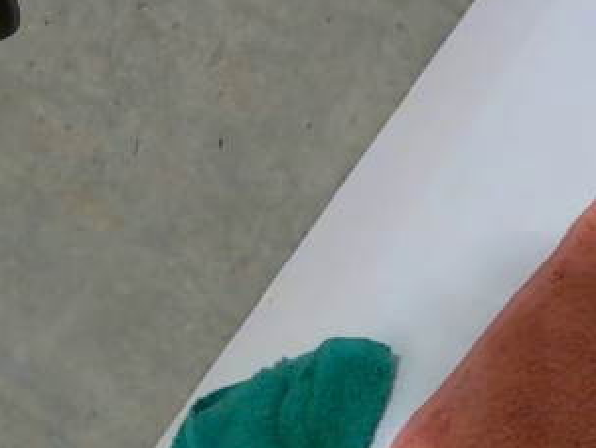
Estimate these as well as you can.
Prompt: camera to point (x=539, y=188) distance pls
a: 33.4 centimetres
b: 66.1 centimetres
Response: a

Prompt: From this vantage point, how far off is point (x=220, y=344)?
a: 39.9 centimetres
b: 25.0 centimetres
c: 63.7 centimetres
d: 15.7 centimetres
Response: c

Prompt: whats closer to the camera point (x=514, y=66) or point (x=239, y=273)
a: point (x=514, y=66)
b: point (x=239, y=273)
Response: a

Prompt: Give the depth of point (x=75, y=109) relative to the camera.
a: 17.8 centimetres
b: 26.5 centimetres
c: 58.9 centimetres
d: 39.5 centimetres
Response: c

